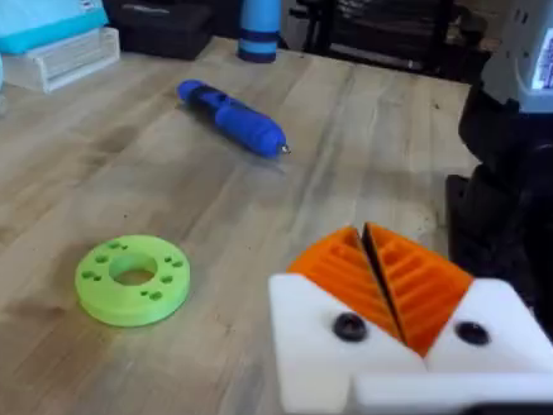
[INFO] the point at x=477, y=12 camera range: 192.6 cm.
[INFO] the point at x=419, y=25 distance from viewpoint: 184.8 cm.
[INFO] more distant of the point at x=334, y=36 / the point at x=87, y=175: The point at x=334, y=36.
